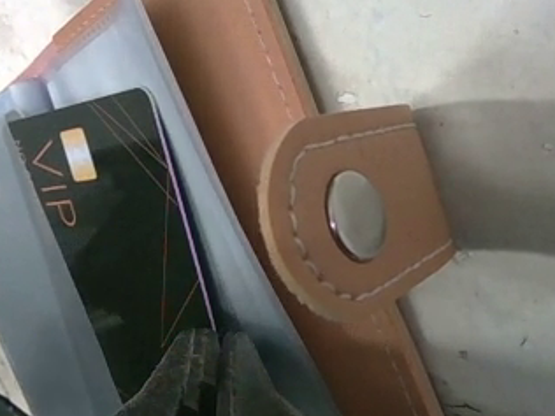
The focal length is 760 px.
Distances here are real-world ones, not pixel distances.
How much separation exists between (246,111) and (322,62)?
0.69 inches

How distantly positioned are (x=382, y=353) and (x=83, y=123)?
0.076 meters

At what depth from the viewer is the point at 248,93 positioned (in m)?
0.129

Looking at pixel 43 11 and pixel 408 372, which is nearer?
pixel 408 372

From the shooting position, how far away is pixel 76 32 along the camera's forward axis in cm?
15.2

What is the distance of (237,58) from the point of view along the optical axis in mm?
128

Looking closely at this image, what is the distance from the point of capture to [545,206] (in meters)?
0.101

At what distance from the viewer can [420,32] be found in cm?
10.6

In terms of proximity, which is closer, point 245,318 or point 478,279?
point 478,279

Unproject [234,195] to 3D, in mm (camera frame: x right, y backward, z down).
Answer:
(-8, -140, -2)

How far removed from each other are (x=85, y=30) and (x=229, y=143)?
3.9 centimetres

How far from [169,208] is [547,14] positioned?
0.078 metres

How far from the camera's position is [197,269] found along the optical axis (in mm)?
146

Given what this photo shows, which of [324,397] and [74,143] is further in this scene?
[74,143]

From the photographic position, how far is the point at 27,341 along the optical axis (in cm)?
19.8

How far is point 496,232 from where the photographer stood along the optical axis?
0.353ft

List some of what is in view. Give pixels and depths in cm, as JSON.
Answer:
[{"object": "black card", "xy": [115, 229], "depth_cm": 15.9}]

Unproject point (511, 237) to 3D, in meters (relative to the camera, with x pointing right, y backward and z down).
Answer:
(0.032, -0.106, 0.004)
